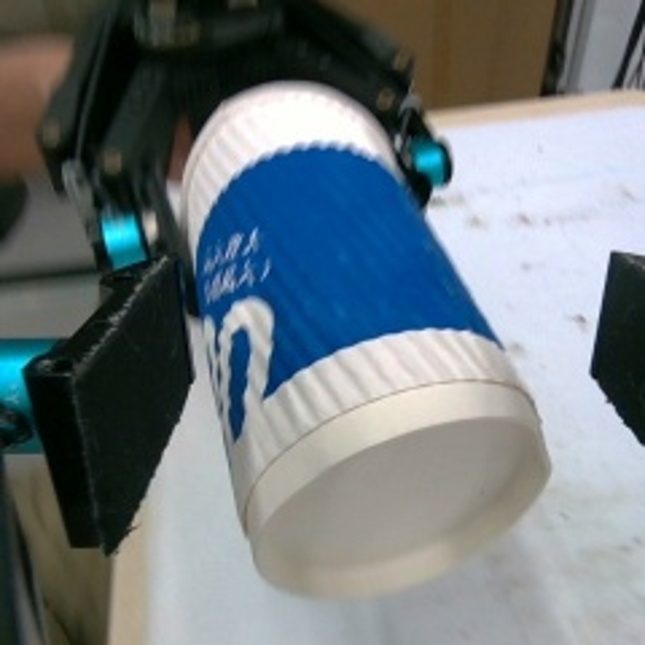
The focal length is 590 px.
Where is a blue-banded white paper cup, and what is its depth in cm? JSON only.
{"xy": [388, 460], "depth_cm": 9.2}
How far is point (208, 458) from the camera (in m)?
0.289
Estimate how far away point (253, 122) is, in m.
0.134
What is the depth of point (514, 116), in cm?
62.4
